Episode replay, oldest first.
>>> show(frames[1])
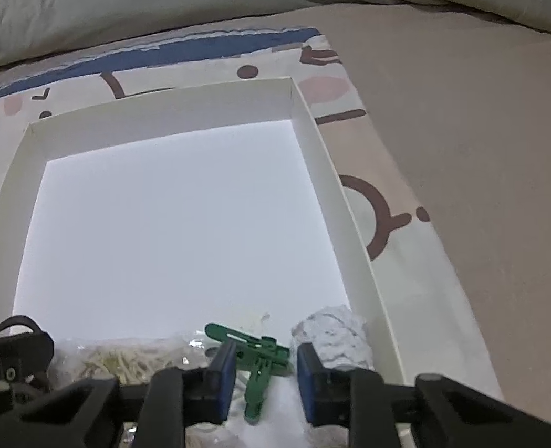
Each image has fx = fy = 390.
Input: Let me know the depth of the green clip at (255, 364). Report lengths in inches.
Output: 8.6
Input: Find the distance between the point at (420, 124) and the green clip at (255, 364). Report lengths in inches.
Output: 12.8
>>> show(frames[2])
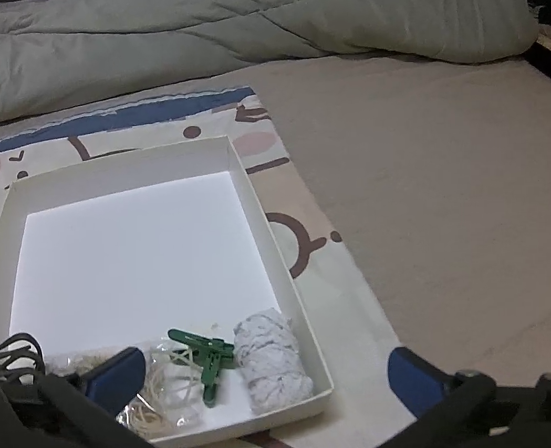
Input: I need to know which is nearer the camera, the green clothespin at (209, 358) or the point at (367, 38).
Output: green clothespin at (209, 358)
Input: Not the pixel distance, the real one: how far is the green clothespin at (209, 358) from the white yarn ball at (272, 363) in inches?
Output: 2.1
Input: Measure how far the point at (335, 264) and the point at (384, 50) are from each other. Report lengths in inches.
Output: 26.6
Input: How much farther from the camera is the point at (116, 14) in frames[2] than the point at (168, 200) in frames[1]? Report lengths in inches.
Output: 11.8
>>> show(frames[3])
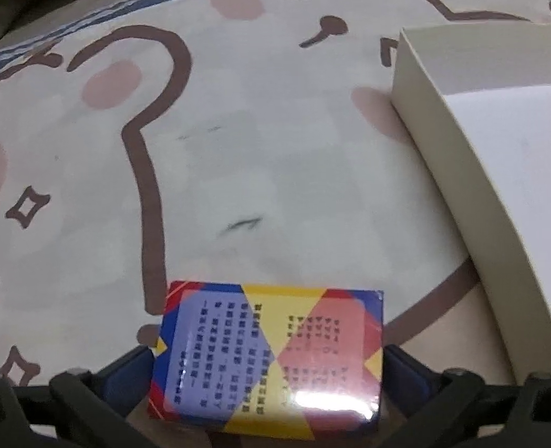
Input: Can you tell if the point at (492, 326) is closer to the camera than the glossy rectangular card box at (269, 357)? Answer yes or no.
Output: no
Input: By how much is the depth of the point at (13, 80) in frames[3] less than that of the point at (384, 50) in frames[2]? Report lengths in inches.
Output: 22.7
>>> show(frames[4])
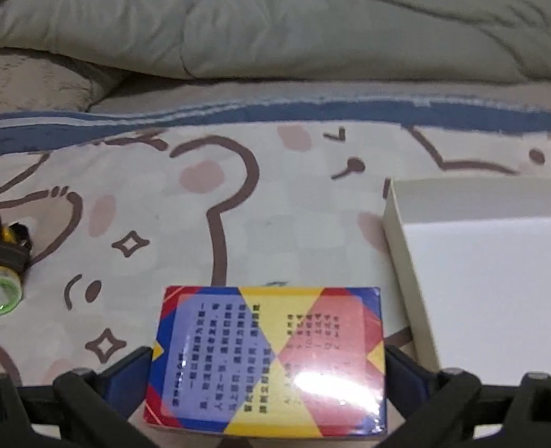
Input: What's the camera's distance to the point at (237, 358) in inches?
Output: 4.8
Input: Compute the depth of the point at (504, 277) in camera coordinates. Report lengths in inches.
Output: 11.6
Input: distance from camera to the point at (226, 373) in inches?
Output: 4.7
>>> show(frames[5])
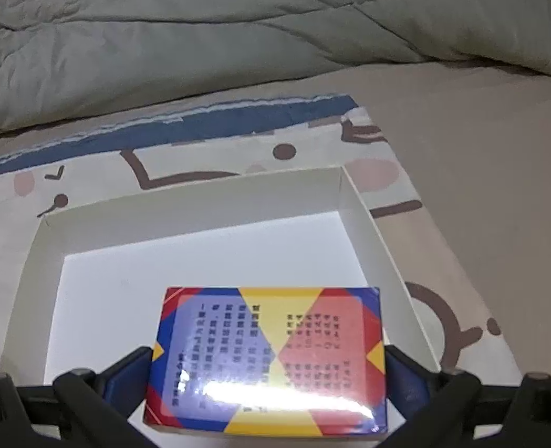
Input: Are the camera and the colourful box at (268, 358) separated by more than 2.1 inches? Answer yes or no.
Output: yes
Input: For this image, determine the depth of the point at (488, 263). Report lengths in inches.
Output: 12.6
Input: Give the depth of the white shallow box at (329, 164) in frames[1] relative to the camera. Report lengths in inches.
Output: 11.3
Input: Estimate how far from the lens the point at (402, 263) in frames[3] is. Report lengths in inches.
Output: 6.6
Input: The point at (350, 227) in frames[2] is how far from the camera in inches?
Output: 17.1
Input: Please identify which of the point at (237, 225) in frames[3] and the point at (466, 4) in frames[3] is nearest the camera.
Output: point at (237, 225) in frames[3]
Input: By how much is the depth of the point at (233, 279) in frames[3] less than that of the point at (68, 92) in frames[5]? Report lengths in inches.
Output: 13.6
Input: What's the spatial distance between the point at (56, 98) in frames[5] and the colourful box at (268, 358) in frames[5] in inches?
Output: 22.5
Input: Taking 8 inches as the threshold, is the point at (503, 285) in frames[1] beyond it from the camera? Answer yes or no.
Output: yes
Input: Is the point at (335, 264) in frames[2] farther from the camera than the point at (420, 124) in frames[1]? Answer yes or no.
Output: no
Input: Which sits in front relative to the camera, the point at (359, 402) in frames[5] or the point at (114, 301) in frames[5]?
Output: point at (359, 402) in frames[5]
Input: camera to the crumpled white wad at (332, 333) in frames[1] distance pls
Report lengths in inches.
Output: 8.3
